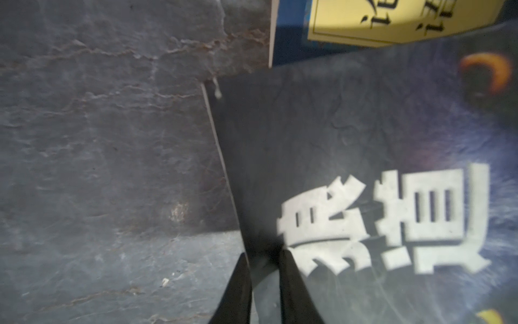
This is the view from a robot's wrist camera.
the black book at <407, 233> left/right from fingers: Right: 7 cm.
the yellow book at <364, 23> lateral position vs fingertips: Right: 5 cm.
gripper advance to level with the yellow book at <364, 23>: 4 cm.
the black book at <407, 233> depth value: 9 cm.
